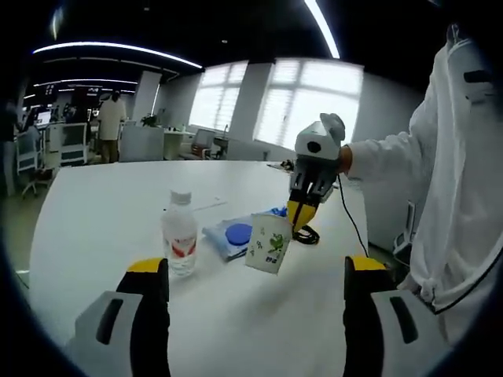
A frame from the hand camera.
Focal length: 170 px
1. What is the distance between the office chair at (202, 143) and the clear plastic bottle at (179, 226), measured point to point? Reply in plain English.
approx 3.144 m
